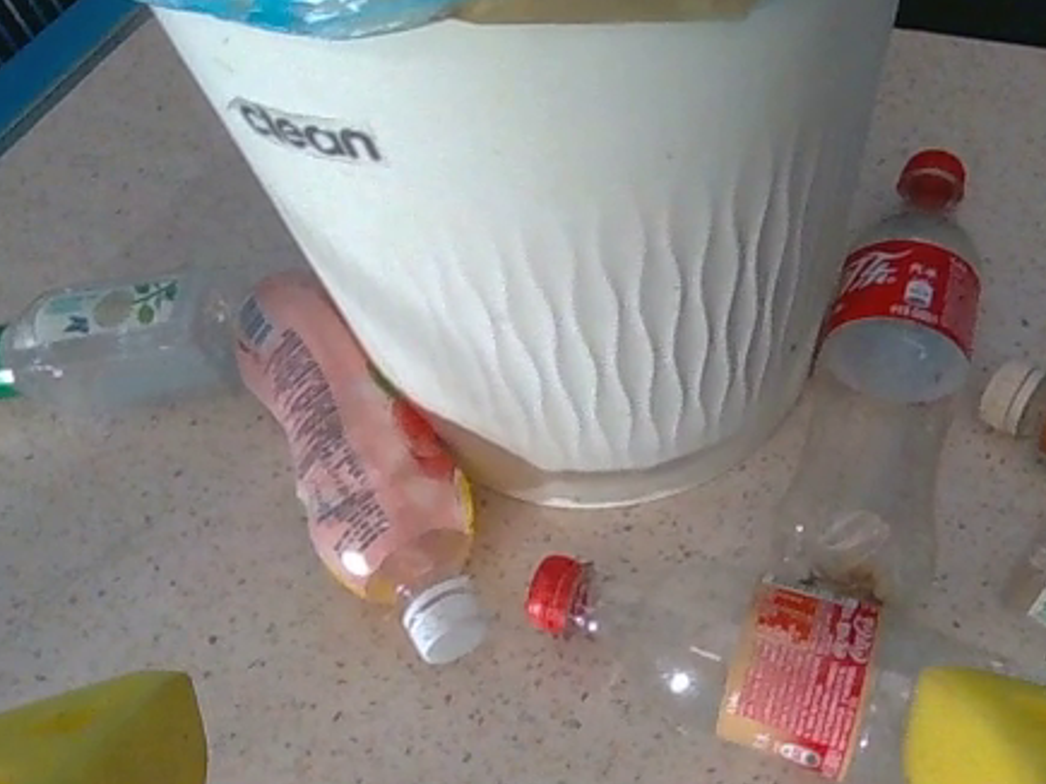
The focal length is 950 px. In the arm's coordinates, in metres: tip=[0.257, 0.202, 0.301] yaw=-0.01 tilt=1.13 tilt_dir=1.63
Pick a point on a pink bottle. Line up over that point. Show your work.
Pink bottle: at (345, 467)
Where the gripper would land: below the picture
Error right in the picture ~ -0.117 m
Error up in the picture ~ 0.178 m
Picture right, in the arm's axes = (cos(yaw), sin(yaw)) = (cos(-0.01), sin(-0.01)) = (1.000, -0.010)
Picture up, in the arm's axes = (-sin(yaw), cos(yaw)) = (0.010, 1.000)
Move = error right * picture right + error up * picture up = -0.117 * (1.000, -0.010) + 0.178 * (0.010, 1.000) = (-0.115, 0.179) m
Target = tip + move = (0.257, 0.202) + (-0.115, 0.179) = (0.142, 0.381) m
Distance to move = sqrt((-0.115)**2 + 0.179**2) = 0.213 m
Lined up already (within 0.02 m)? 0.213 >= 0.02, so no
